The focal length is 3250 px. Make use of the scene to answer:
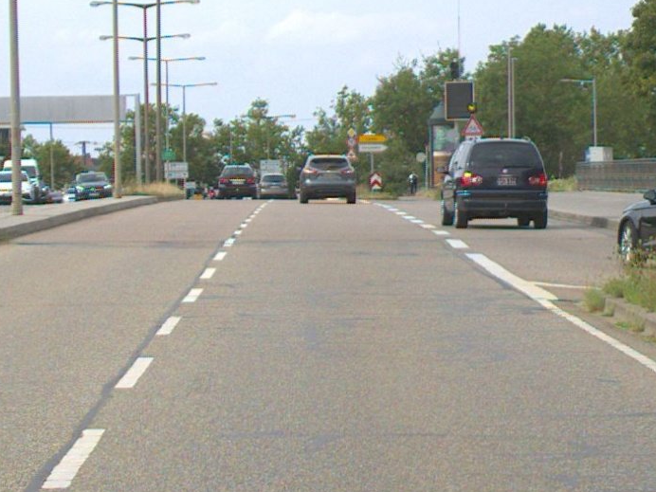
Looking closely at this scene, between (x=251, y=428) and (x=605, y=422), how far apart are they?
2004 mm

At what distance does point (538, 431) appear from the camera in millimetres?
17347

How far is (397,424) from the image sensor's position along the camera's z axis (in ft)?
58.3

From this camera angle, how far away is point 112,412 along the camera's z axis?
18303 mm

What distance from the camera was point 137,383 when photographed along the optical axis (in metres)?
20.6

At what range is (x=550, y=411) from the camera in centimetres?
1850

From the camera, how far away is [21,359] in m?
22.9

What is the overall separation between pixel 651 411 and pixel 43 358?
5.68m

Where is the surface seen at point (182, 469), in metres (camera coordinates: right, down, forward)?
(-0.68, 1.04, 15.24)

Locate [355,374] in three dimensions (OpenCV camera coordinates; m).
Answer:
(0.19, 0.84, 21.38)

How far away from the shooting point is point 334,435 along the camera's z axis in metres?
17.1

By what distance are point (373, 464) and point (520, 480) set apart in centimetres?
96

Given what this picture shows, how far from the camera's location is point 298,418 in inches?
712

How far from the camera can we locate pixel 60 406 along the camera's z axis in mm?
18854

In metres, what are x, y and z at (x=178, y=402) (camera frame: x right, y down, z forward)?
(-0.88, 0.92, 19.12)

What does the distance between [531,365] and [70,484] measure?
8217mm

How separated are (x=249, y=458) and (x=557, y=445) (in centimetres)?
169
